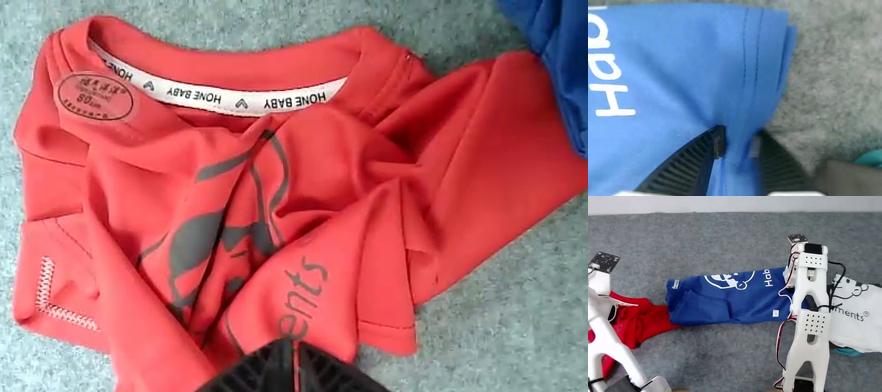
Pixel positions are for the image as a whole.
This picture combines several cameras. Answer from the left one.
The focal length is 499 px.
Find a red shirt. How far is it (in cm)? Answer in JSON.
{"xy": [245, 222], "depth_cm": 20.7}
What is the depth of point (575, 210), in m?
0.206
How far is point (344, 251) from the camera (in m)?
0.178
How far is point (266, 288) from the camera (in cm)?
20.1
